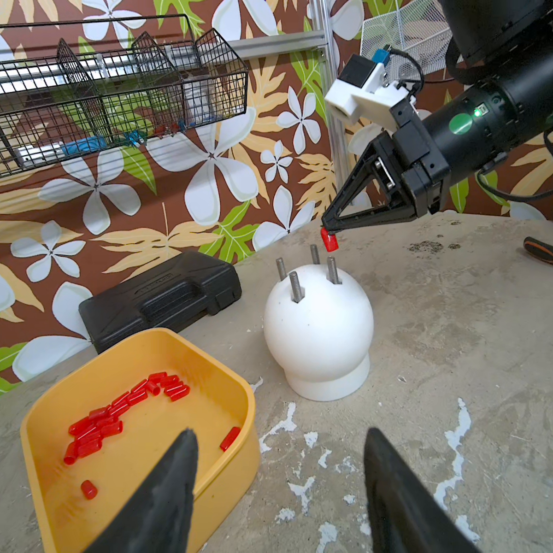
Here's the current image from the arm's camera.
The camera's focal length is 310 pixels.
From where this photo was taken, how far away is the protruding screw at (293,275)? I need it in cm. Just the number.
29.4

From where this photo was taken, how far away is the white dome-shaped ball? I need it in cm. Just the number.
28.1

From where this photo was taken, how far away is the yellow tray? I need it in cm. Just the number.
34.1

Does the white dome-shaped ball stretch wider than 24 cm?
Nope

